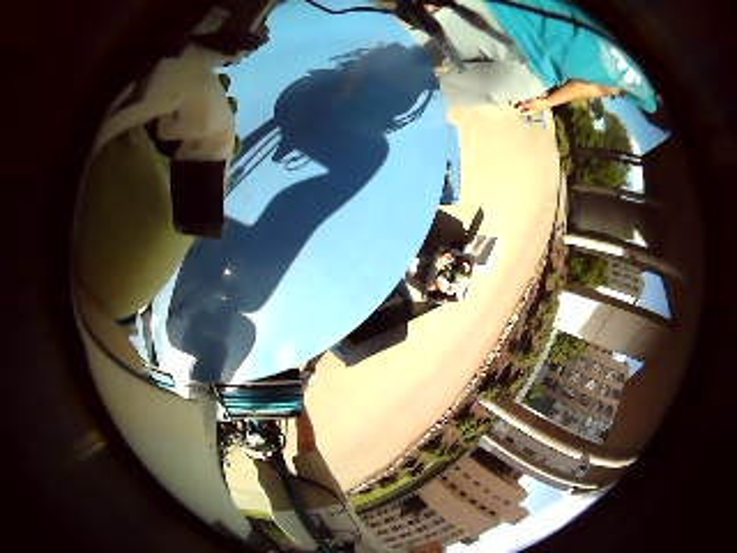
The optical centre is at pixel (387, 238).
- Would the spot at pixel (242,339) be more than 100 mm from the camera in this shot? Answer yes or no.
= Yes
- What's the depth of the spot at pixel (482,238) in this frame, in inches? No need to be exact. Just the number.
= 63
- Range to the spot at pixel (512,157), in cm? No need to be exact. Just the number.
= 226
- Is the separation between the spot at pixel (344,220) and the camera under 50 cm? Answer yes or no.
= Yes
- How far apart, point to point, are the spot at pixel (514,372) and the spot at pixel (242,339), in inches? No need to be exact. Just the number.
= 274
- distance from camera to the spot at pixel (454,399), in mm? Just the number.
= 3272
